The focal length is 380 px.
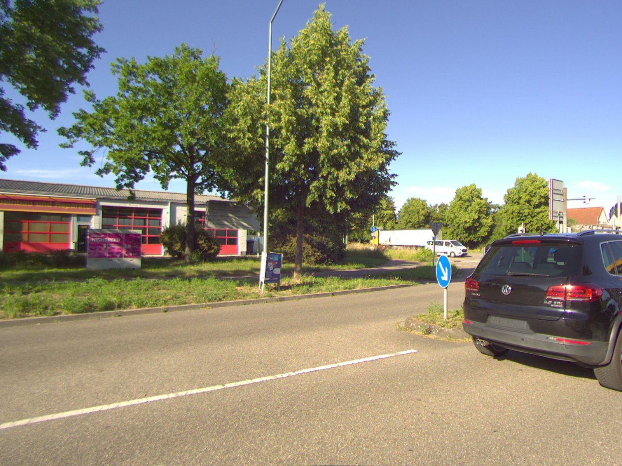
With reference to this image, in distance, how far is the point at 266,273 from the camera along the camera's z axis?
11.7 meters

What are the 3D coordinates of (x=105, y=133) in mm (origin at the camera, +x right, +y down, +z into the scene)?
(-9049, -4234, 17632)

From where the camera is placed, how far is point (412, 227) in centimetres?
6923

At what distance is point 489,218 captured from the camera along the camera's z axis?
66.9 m

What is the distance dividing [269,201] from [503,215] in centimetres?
5711

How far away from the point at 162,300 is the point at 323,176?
6.05 meters

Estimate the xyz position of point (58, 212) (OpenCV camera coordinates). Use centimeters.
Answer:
(-1698, -135, 2711)

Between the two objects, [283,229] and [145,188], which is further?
[145,188]

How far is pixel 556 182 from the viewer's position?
31.9 metres

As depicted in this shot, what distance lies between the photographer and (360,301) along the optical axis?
1006 cm

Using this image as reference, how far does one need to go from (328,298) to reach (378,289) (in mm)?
2866

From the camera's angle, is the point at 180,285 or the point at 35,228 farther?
the point at 35,228

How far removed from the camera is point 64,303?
28.5ft

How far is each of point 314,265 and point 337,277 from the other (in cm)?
563

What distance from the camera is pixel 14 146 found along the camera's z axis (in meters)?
16.9

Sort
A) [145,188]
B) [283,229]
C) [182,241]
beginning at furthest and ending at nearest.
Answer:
[145,188]
[283,229]
[182,241]

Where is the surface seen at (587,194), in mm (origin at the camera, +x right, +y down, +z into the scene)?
(26308, -3493, 34703)

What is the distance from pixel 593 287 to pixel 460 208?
6816cm

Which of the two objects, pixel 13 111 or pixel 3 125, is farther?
pixel 3 125

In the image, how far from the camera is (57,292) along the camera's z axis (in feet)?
29.1

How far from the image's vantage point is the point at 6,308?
8.23 m

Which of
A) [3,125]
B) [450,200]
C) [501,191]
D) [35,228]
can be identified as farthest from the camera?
[450,200]

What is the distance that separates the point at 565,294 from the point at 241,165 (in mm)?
10612
